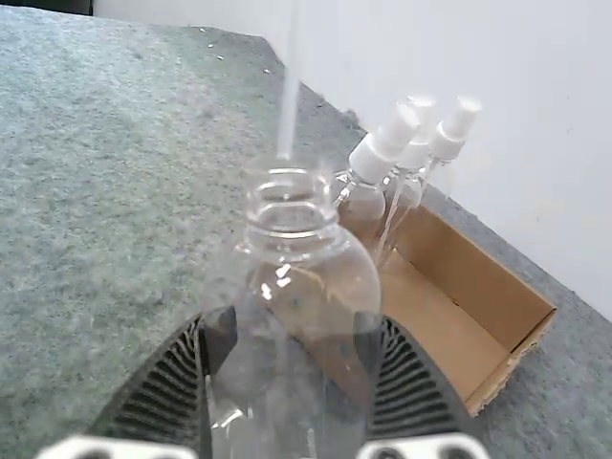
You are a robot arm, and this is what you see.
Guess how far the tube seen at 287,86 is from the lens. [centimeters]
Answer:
around 70.5 centimeters
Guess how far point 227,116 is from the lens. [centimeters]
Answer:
around 53.3 centimeters
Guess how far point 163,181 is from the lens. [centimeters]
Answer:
around 37.9 centimeters
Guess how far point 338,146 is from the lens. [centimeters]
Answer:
around 60.3 centimeters
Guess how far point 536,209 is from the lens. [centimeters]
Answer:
around 50.4 centimeters
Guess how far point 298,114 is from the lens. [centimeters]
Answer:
around 63.9 centimeters
